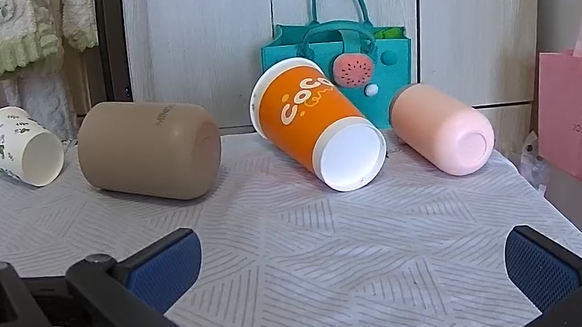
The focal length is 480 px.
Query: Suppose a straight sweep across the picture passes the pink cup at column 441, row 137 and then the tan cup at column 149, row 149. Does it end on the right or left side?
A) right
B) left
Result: B)
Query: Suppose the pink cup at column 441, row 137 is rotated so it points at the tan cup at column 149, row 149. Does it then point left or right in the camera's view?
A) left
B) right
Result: A)
